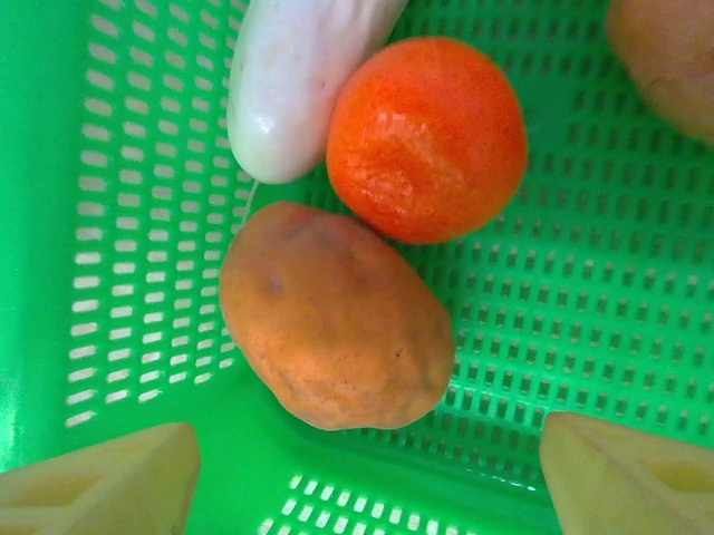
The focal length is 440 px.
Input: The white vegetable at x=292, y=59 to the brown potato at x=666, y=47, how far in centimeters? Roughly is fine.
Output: 10 cm
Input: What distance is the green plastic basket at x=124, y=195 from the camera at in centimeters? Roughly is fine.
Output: 13 cm
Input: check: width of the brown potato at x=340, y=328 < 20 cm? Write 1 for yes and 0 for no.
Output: 1
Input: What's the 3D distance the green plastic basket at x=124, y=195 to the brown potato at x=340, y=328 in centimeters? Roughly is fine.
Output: 8 cm
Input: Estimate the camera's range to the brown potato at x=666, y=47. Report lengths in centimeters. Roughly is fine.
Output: 11 cm
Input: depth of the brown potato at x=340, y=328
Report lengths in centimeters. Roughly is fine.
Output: 13 cm
